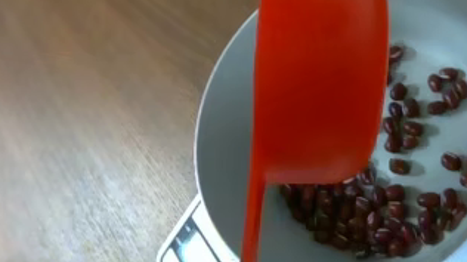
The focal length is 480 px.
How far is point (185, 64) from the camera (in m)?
0.347
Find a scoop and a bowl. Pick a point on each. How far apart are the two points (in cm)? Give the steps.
Scoop: at (322, 37), depth ≈ 10.2 cm
Bowl: at (444, 24), depth ≈ 17.6 cm
Difference in the image plane ≈ 5.8 cm
Depth difference = 17.6 − 10.2 = 7.4 cm
Distance = √(difference in the image plane² + depth difference²) = √(5.8² + 7.4²) = 9.4 cm
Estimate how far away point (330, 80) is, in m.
0.102
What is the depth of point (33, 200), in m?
0.413
